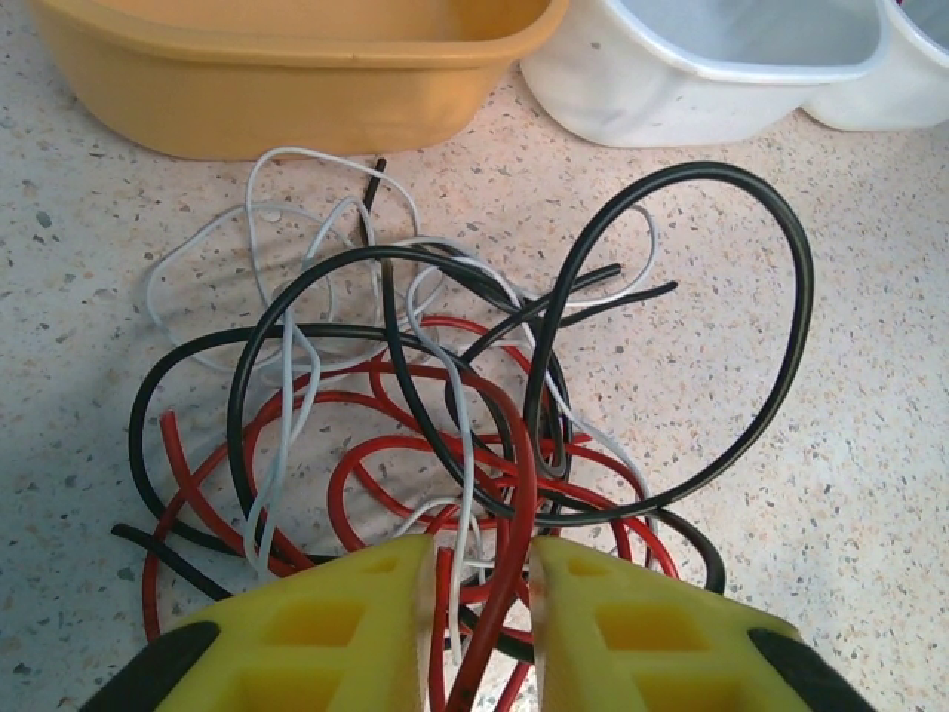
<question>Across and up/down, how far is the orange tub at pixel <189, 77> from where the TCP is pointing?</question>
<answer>7.3 cm left, 7.0 cm up</answer>
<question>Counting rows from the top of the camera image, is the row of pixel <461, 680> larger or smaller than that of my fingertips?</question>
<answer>larger</answer>
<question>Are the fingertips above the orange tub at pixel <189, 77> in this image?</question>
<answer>no</answer>
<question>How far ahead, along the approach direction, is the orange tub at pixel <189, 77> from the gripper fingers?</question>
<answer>8.8 cm</answer>
